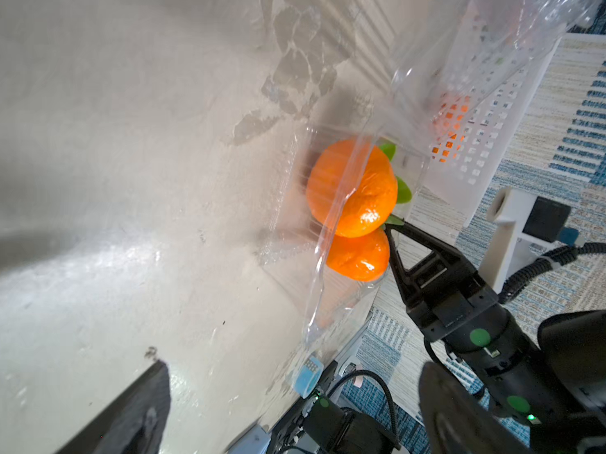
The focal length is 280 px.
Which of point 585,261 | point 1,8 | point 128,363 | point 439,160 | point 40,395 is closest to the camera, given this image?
point 1,8

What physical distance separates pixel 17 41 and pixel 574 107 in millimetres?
689

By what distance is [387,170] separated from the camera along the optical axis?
18.7 centimetres

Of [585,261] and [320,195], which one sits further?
[585,261]

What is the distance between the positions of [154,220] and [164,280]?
33 millimetres

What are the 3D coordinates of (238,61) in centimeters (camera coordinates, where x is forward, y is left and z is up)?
(11.8, 2.9, 6.8)

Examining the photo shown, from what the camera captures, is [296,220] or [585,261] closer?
[296,220]

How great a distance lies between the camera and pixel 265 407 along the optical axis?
33.6cm

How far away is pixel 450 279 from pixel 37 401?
0.902ft

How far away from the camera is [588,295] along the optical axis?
0.496 meters

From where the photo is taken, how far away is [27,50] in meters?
0.068

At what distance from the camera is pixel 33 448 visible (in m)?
0.117

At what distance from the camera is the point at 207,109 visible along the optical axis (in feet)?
0.381

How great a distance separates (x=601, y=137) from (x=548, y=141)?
65 mm

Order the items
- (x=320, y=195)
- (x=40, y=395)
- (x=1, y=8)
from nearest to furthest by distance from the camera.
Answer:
(x=1, y=8) < (x=40, y=395) < (x=320, y=195)

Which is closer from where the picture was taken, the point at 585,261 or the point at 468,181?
the point at 468,181

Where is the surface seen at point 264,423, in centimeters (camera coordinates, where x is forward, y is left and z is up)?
(36.1, 5.0, -23.7)

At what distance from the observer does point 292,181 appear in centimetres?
18.8

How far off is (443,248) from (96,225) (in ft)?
0.837

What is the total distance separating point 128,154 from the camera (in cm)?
9.8

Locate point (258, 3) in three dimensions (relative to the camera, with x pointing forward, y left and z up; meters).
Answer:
(0.114, 0.019, 0.090)

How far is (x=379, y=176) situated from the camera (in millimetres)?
183

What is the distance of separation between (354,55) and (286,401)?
1.337 ft
